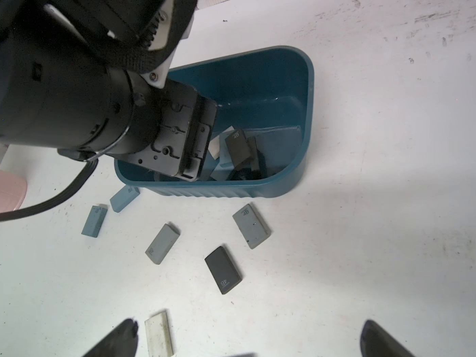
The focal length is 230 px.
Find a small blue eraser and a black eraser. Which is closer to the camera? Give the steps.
Small blue eraser: pixel (98, 211), depth ≈ 35.8 cm
Black eraser: pixel (218, 261), depth ≈ 26.4 cm
Compare the depths: 26.4 < 35.8
Answer: black eraser
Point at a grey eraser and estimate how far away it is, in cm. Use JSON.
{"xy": [166, 238], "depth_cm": 29.9}
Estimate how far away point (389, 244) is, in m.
0.221
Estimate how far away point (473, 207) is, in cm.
20.9
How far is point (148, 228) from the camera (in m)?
0.325
